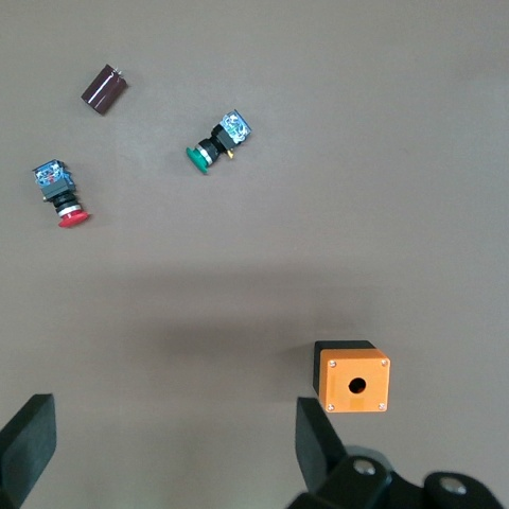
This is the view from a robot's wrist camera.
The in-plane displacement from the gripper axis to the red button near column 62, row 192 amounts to 6 inches to the left and 4 inches up.
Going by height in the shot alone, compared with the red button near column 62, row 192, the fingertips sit lower.
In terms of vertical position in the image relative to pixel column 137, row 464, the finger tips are further up.
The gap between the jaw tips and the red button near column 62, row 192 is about 16 inches.
